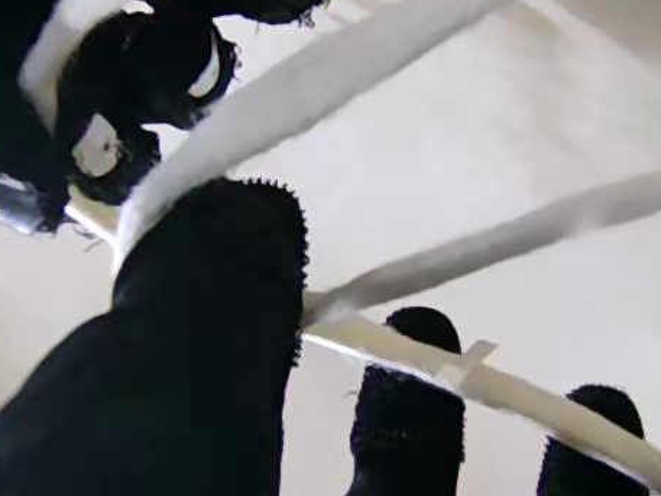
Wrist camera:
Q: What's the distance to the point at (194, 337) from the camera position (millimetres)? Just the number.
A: 71
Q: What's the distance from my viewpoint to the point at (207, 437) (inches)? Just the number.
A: 2.6
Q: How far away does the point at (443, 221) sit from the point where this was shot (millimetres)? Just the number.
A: 466
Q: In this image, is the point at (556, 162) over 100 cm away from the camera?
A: no
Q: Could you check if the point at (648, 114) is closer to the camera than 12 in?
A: no
